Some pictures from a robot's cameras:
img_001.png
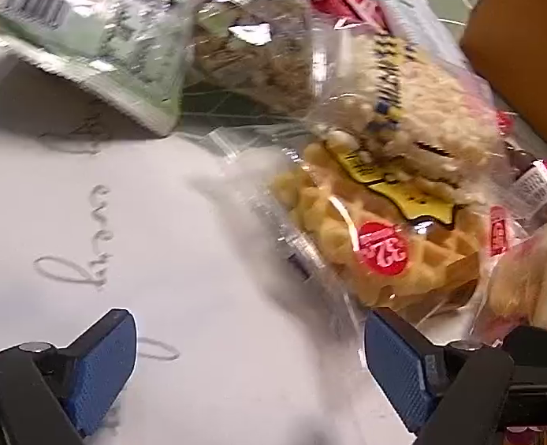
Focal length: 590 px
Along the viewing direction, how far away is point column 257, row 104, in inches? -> 10
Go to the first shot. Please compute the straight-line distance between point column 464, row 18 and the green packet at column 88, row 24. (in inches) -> 11
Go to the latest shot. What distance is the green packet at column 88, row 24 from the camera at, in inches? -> 8
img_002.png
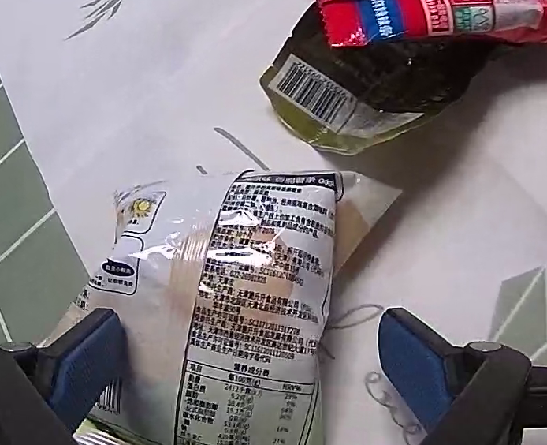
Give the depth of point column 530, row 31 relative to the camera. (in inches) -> 7
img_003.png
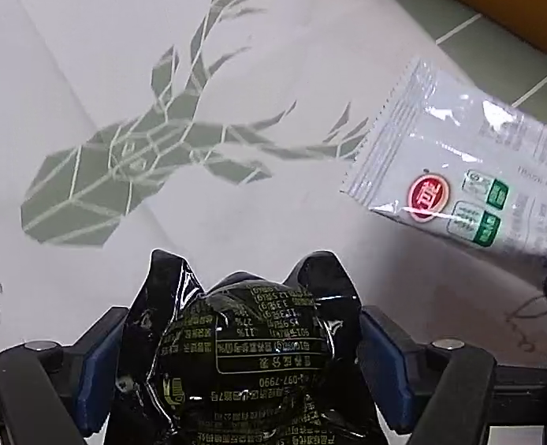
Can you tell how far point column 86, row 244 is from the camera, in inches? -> 9
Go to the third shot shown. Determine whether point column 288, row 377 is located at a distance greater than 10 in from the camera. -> No
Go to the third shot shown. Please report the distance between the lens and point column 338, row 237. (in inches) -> 9
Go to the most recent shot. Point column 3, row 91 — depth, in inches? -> 10
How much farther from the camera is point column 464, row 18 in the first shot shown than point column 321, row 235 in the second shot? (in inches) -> 9
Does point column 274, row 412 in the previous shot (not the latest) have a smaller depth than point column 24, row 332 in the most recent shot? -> Yes
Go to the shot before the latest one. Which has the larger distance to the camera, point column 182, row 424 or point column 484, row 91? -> point column 484, row 91
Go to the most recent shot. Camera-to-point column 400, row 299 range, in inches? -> 9
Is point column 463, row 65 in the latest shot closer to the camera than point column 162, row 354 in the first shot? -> No
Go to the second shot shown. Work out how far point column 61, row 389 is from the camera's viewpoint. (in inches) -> 4
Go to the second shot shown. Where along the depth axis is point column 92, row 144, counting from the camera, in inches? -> 10
